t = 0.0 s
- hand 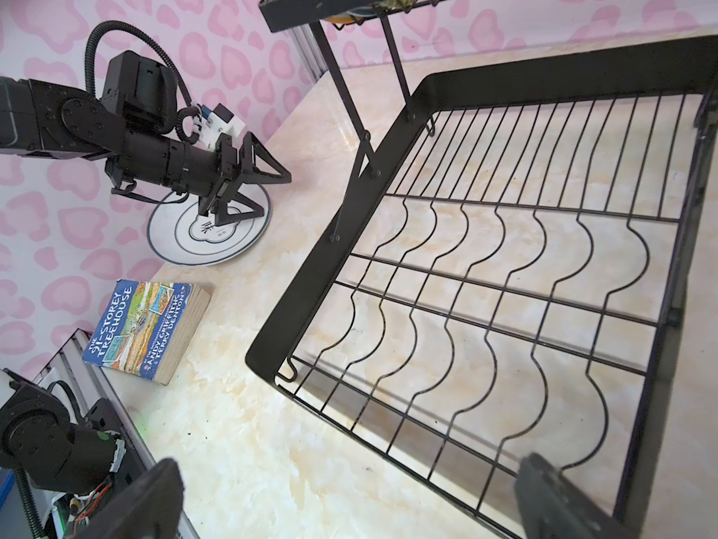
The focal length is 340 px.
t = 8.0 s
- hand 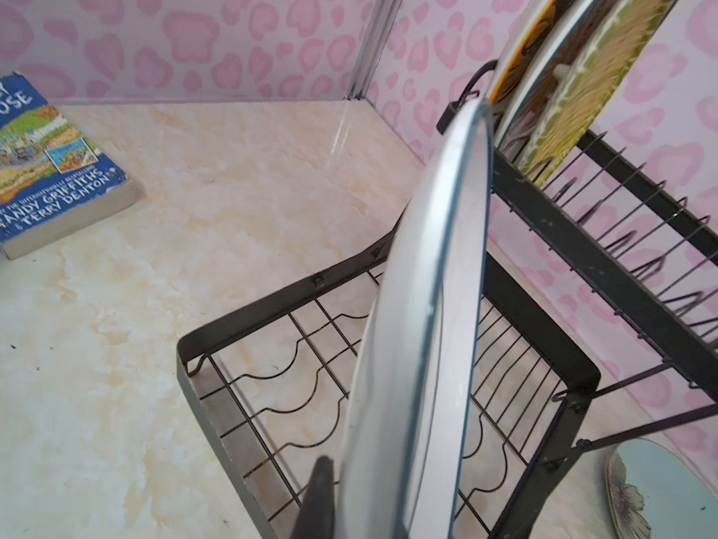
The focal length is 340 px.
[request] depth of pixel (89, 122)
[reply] Close to 17.5 inches.
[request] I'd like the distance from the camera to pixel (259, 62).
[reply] The camera is 26.1 inches from pixel (259, 62).
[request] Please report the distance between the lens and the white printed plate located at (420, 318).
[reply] Its depth is about 2.6 inches.
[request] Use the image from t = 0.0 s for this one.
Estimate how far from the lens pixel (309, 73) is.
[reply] 33.1 inches from the camera.
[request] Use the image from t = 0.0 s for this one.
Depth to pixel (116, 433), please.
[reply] About 15.9 inches from the camera.
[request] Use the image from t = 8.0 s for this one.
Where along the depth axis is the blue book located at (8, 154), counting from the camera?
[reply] Approximately 13.6 inches.
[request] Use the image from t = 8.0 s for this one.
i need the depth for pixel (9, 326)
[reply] About 11.1 inches from the camera.
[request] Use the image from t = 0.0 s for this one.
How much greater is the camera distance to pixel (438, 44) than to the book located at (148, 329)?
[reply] Around 6.3 inches deeper.
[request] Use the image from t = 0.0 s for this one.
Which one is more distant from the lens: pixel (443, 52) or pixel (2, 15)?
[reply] The farther one is pixel (443, 52).
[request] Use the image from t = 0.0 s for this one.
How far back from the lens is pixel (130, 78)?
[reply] It's 15.0 inches away.
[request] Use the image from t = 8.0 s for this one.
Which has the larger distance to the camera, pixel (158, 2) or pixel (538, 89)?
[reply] Pixel (158, 2), I'd say.
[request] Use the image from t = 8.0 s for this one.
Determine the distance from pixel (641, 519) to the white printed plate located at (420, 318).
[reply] That's roughly 21.4 inches.
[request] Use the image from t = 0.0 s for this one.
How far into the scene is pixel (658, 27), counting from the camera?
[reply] I'd estimate 17.9 inches.
